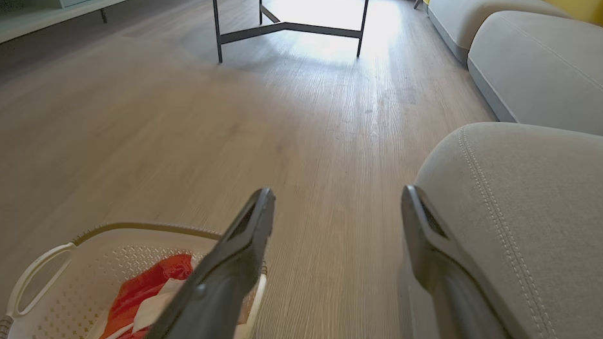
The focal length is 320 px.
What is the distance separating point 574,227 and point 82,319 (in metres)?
0.653

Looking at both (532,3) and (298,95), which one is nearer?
(298,95)

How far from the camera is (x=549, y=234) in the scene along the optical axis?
28.2 centimetres

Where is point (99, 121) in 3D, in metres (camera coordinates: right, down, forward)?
(-0.624, -0.150, 1.043)

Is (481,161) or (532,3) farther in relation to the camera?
(532,3)

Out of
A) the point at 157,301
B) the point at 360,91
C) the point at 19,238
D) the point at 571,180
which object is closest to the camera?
the point at 571,180

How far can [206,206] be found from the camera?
2.549ft

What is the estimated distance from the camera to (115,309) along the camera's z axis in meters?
0.545

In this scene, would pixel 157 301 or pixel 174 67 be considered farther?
pixel 174 67

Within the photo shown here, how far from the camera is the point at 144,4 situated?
7.006ft

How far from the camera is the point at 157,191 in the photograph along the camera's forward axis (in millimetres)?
815

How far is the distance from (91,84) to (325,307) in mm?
1186

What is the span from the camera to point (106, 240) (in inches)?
20.28

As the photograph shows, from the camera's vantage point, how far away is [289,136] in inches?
40.34

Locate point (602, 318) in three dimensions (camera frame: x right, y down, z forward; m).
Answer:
(0.216, 0.109, 0.213)

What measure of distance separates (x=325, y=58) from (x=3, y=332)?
1.475 m

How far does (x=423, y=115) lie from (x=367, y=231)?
2.122 feet

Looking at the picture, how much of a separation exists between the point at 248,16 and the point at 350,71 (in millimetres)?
1032

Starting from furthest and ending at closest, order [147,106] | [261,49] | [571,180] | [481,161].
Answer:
[261,49]
[147,106]
[481,161]
[571,180]

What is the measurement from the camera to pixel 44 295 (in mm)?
459

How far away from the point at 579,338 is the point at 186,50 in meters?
1.680

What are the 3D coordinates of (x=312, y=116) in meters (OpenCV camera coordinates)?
(0.040, -0.184, 1.126)

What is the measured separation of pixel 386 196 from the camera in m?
0.825
